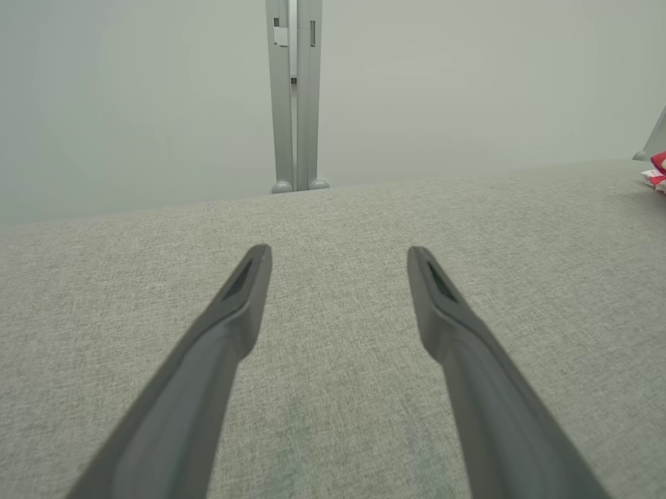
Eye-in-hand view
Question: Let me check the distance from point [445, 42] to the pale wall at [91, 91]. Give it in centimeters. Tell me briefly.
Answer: Around 55.9 cm, point to point.

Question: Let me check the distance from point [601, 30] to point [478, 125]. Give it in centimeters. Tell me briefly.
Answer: Around 30.1 cm, point to point.

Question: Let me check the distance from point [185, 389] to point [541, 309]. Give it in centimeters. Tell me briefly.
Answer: Around 20.1 cm, point to point.

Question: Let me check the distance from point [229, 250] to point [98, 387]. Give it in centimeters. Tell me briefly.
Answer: Around 11.0 cm, point to point.

